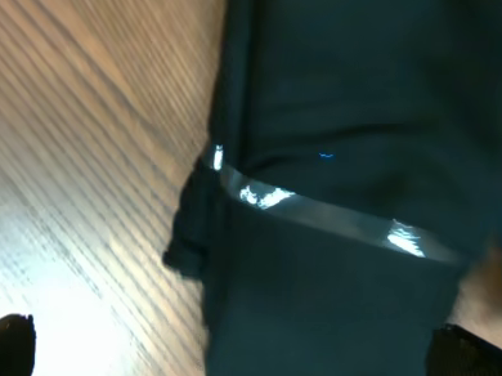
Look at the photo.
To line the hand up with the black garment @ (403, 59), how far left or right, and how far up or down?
right by 7.7cm and up by 4.3cm
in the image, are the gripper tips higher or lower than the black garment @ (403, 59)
lower
